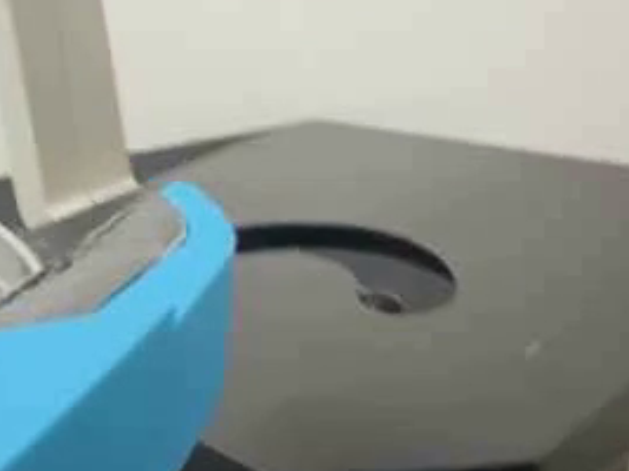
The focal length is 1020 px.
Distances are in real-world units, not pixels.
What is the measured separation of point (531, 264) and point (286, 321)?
65mm

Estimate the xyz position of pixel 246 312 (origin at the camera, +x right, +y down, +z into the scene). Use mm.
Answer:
(-17, 19, 262)

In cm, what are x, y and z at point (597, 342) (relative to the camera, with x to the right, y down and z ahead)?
(5.8, 2.1, 23.4)

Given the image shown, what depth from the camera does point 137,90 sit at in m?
0.997

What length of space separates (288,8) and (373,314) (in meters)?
0.736

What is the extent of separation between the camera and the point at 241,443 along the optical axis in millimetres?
209

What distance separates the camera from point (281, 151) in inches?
15.17

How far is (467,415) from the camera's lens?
213 mm

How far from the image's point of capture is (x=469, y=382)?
0.734 ft

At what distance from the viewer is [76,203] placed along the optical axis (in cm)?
38.0

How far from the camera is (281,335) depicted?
0.817 ft

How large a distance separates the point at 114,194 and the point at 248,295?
0.138 meters

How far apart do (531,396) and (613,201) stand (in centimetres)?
10.9

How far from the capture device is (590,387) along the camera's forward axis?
0.219 meters

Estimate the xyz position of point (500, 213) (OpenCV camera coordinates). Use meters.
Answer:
(0.052, -0.007, 0.308)

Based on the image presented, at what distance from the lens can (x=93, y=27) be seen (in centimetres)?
37.2

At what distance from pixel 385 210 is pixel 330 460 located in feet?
0.420
